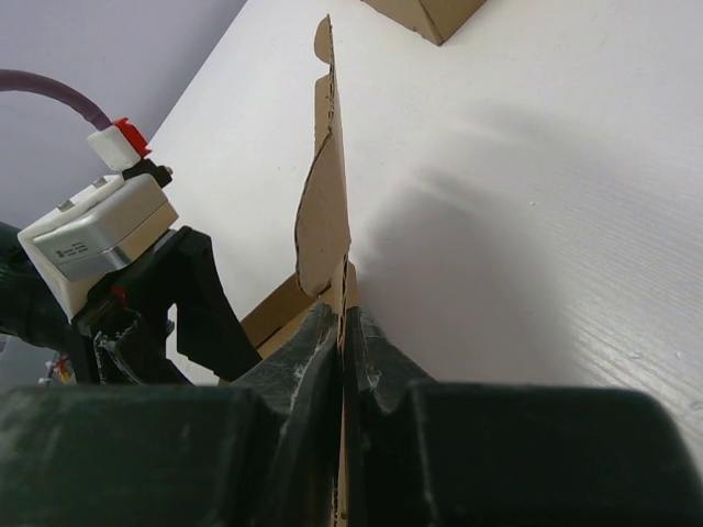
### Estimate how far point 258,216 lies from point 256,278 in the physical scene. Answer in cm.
7.8 centimeters

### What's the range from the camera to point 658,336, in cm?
22.3 centimeters

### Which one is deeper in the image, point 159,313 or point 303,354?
Point 159,313

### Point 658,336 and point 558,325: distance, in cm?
4.9 centimeters

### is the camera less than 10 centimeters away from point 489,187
No

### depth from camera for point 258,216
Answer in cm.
48.2 centimeters

